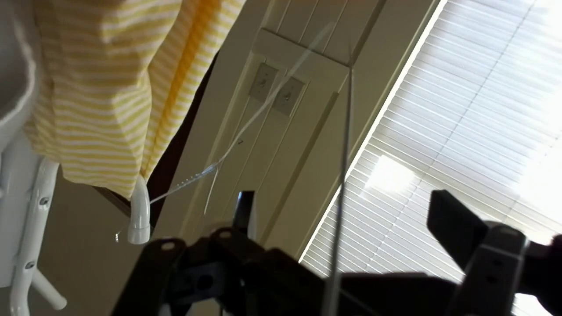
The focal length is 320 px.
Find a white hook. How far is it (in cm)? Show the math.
Location: (137, 220)
Opposite edges: (138, 244), (144, 179)
Size in the image = √((144 - 138)² + (244 - 179)²) = 65 px
Physical size ≈ 6.0 cm
Distance from the camera = focal length · physical size / size in the image = 320 · 6.0 / 65 = 29.5 cm
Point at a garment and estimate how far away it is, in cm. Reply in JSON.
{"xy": [150, 80], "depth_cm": 24.1}
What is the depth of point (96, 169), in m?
0.250
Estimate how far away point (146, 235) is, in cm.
29.6
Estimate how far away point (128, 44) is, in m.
0.203
